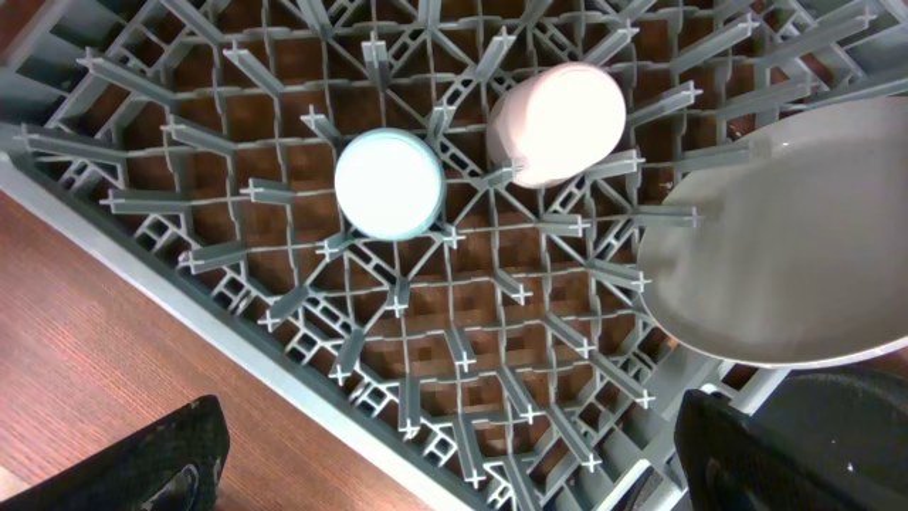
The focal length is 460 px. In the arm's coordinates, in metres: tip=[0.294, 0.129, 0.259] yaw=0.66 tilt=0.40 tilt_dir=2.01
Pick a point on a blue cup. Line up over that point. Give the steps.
Blue cup: at (389, 183)
Where the gripper would land: (422, 275)
Offset right in the picture ≈ -0.021 m
Offset up in the picture ≈ 0.062 m
Picture right, in the arm's axes = (cos(yaw), sin(yaw)) = (cos(0.66), sin(0.66)) = (0.790, 0.613)
Picture up, in the arm's axes = (-sin(yaw), cos(yaw)) = (-0.613, 0.790)
Move = offset right × picture right + offset up × picture up = -0.021 × (0.790, 0.613) + 0.062 × (-0.613, 0.790) = (-0.055, 0.036) m
New position = tip + move = (0.294, 0.129) + (-0.055, 0.036) = (0.239, 0.165) m
Distance to move = √((-0.055)² + 0.036²) = 0.066 m
Lined up to begin with (within 0.02 m)? 0.066 ≥ 0.02, so no
